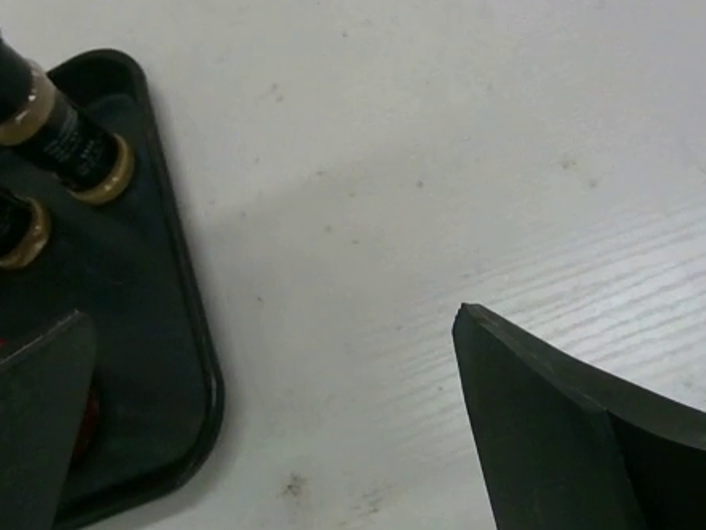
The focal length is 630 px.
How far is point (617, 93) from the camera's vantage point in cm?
27.2

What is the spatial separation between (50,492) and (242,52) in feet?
0.882

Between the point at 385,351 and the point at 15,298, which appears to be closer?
the point at 385,351

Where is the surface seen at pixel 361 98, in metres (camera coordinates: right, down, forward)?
(0.004, -0.081, 0.305)

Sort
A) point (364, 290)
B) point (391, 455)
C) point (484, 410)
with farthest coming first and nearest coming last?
point (364, 290), point (391, 455), point (484, 410)

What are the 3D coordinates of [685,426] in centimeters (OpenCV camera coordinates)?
(4.0, 1.9, 8.0)

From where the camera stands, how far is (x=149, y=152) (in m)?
0.295

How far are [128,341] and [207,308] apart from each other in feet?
0.139

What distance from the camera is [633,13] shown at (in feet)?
0.927

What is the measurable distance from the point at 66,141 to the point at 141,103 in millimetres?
46

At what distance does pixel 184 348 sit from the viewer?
28.3 cm

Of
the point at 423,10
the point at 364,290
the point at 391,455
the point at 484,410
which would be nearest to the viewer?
the point at 484,410

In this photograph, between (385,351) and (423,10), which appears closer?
(385,351)

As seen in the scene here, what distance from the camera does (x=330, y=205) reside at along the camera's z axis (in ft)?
0.949

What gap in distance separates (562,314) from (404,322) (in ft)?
0.200

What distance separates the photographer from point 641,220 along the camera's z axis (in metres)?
0.253

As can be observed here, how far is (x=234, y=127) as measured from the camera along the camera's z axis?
1.044 feet

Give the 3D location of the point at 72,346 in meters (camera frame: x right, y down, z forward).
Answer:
(-0.060, 0.017, 0.130)

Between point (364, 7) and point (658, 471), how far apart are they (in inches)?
11.74

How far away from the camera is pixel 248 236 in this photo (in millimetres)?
295

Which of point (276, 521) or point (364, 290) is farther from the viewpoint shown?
point (364, 290)

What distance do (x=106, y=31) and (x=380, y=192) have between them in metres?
0.215

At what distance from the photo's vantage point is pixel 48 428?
117mm
